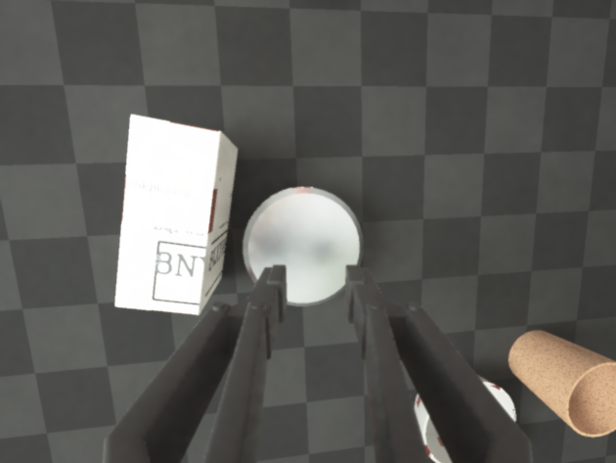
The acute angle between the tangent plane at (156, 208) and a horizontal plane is 0°.
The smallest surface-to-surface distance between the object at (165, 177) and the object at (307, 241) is 0.015 m.
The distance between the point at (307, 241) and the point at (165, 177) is 0.095 m.
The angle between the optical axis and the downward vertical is 10°.
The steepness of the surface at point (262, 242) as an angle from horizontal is 0°.
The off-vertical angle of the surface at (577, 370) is 3°.
